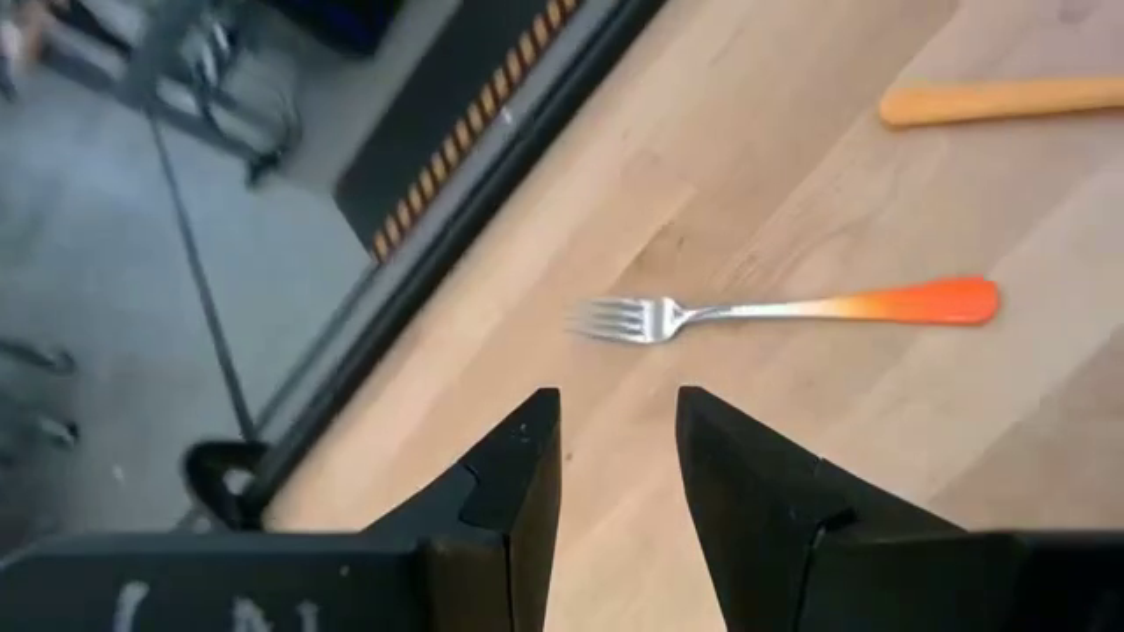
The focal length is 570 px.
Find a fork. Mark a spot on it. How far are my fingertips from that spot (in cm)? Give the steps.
Where the fingertips would meet: pixel (620, 422), depth ≈ 11.0 cm
Fork: pixel (945, 301), depth ≈ 24.4 cm
Ahead = object depth − fingertip depth = 24.4 − 11.0 = 13.4 cm
Right of the fingertips ≈ 15.4 cm
Down from the fingertips ≈ -2.8 cm
Total distance = √(ahead² + right² + down²) = √(13.4² + 15.4² + (-2.8)²) = 20.6 cm
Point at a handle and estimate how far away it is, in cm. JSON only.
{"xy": [970, 102], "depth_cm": 25.7}
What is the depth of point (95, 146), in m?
3.363
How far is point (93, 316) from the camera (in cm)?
295.5
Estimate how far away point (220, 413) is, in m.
2.063
